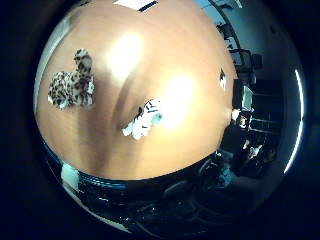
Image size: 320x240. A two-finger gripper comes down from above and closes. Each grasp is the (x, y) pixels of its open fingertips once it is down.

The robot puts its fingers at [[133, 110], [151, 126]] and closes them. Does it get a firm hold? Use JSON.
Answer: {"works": true}

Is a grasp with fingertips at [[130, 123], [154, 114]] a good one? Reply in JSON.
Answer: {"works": false, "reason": "finger_hits_object"}

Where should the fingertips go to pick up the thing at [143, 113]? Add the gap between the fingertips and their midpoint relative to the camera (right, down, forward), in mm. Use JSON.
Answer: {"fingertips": [[136, 110], [153, 125]], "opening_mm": 68, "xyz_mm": [-62, 49, 193]}

